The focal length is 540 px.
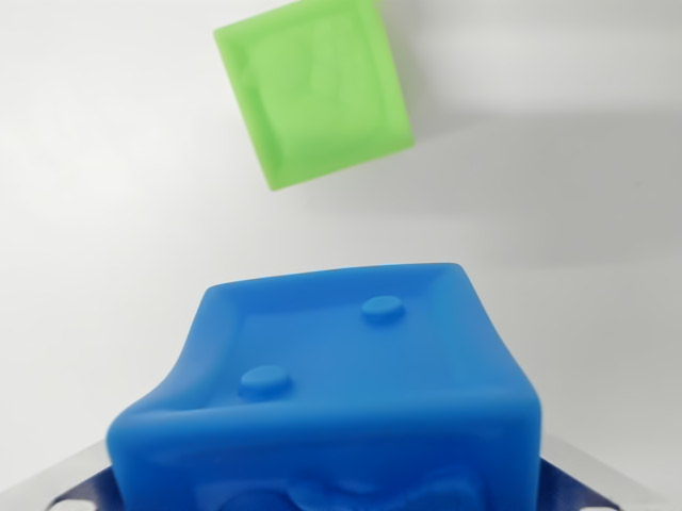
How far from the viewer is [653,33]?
220 mm

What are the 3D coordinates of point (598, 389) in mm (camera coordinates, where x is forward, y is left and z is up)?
(268, -123, -65)

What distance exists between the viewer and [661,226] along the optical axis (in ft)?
0.80

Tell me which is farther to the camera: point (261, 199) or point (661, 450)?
point (661, 450)

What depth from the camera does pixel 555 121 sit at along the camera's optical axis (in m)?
0.23

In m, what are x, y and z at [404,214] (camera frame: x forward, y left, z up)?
(0.243, -0.025, 0.019)

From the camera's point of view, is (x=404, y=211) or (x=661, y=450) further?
(x=661, y=450)

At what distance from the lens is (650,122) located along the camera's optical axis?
0.754 ft

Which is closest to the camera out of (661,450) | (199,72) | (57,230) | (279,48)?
(279,48)

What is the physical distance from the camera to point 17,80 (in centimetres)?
22.7

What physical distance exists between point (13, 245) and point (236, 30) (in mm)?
154

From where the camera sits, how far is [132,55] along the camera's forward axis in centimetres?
22.4

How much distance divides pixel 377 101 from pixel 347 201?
6.8cm

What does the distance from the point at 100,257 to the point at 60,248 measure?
0.02 m

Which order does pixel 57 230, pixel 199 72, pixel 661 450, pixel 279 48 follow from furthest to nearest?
1. pixel 661 450
2. pixel 57 230
3. pixel 199 72
4. pixel 279 48

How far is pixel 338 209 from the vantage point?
0.797ft

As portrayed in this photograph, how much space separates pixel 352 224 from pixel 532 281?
88 mm

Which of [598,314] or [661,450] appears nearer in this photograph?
[598,314]

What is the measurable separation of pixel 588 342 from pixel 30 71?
277 millimetres

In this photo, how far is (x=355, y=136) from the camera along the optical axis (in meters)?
0.18

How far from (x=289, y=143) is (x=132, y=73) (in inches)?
3.49

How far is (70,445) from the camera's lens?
280mm

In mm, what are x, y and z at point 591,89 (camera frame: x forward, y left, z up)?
(226, -101, 70)
